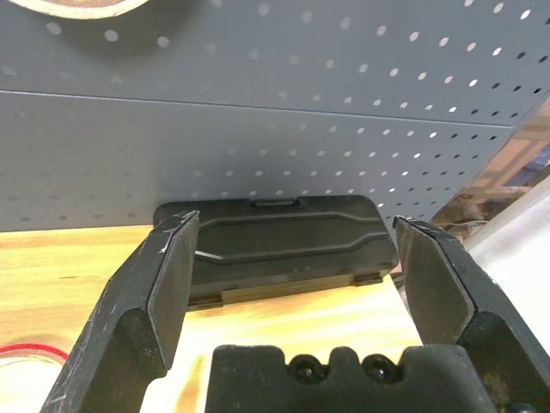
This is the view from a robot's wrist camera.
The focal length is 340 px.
Query: Does the spot at pixel [16, 87] lie farther from the camera than the spot at pixel [361, 291]? Return a boolean.
Result: false
Query: Let me check the distance from the black plastic case @ [284, 246] to the spot at pixel [16, 87]. Give it in millimetres. Digits only.
Result: 192
Query: Give me the depth of the black plastic case @ [284, 246]. Give it in millimetres. Digits only.
Result: 267
